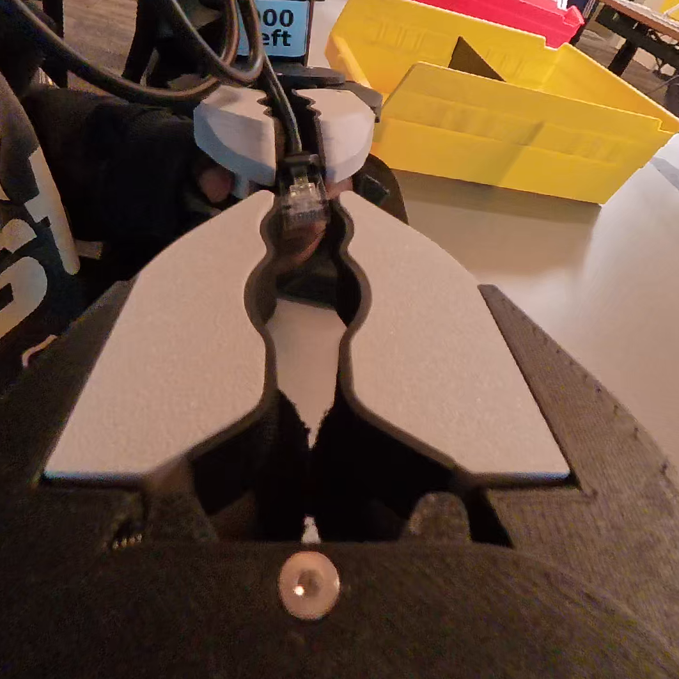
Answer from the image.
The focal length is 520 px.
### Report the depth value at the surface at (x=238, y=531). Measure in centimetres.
21.5

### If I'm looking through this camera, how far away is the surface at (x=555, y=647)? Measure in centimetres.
5.4

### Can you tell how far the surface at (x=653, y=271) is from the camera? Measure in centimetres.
47.0

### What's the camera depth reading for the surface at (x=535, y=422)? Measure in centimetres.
7.6

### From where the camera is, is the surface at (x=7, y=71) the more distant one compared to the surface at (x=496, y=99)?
No.

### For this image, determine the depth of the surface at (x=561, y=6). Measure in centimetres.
101.3

